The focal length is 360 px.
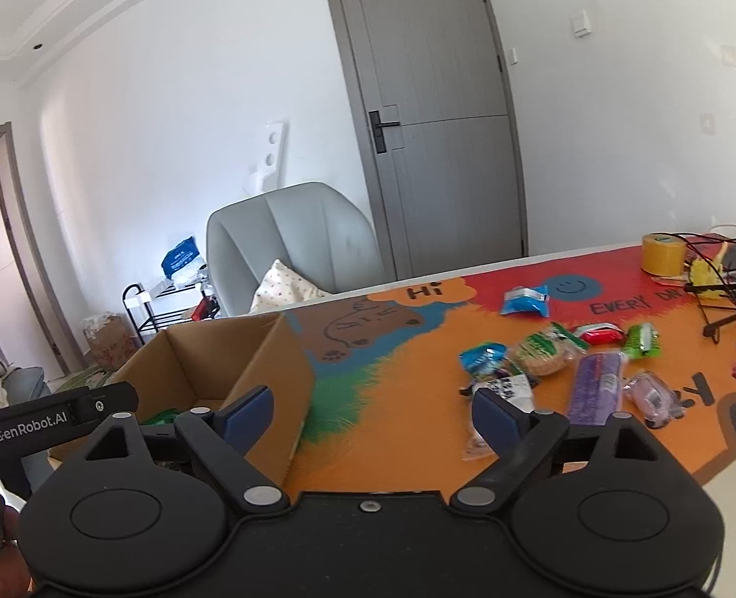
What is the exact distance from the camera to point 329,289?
3.377 feet

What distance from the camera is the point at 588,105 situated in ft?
3.316

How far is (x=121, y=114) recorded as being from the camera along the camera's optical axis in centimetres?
163.9

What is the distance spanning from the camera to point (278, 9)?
1456 millimetres

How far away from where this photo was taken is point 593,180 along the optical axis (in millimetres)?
1138

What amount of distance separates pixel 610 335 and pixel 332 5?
2006 mm

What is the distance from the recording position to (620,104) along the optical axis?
821 millimetres

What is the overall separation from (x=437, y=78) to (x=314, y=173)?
0.836m

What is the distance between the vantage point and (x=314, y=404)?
0.353 metres

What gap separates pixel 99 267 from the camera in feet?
6.707

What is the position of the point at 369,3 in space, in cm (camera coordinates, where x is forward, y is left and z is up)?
(145.6, -0.7, 156.3)

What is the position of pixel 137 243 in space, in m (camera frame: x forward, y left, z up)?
(1.983, 1.480, 0.360)

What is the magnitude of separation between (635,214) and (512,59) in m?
1.111

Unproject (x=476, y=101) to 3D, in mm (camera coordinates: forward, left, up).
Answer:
(1678, -575, 1055)

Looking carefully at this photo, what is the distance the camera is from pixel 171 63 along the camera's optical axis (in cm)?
154.4

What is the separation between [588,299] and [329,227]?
0.737 m

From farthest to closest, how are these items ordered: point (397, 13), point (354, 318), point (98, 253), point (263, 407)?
point (98, 253)
point (397, 13)
point (354, 318)
point (263, 407)

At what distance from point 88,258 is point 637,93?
3.079m

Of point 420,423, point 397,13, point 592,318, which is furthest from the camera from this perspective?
point 397,13

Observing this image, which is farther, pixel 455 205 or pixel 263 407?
pixel 455 205

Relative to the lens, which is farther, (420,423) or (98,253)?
(98,253)

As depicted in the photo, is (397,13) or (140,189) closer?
(397,13)

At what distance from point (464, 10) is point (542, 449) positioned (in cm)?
216.6
